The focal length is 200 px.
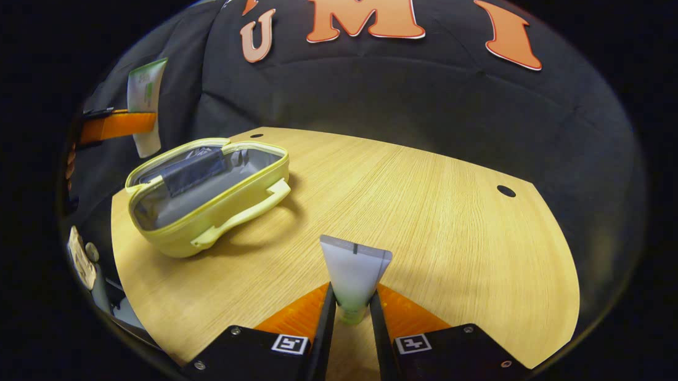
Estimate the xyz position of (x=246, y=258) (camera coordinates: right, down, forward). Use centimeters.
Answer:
(-12.1, 9.8, 22.1)

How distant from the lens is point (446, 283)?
0.582 ft

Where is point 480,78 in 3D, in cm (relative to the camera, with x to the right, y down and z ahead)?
(33.3, -31.9, 30.6)

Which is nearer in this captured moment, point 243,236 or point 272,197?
point 272,197

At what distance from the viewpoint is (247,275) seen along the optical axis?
0.647 feet

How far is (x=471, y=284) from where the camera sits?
0.555 ft

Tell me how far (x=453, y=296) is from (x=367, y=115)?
1.839 ft

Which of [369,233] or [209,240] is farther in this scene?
[369,233]

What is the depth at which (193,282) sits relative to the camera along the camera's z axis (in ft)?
0.576

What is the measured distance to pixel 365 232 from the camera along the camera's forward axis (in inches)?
10.33

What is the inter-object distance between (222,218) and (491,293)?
13.90 inches

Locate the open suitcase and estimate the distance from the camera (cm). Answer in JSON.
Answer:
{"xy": [200, 190], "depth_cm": 33.7}

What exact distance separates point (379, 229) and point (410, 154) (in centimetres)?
32.9

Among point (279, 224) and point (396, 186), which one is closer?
point (279, 224)

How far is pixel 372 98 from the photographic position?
51.2 cm

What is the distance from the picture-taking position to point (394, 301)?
0.104 metres

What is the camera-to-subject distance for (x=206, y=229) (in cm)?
20.5

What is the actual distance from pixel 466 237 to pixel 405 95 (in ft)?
1.409
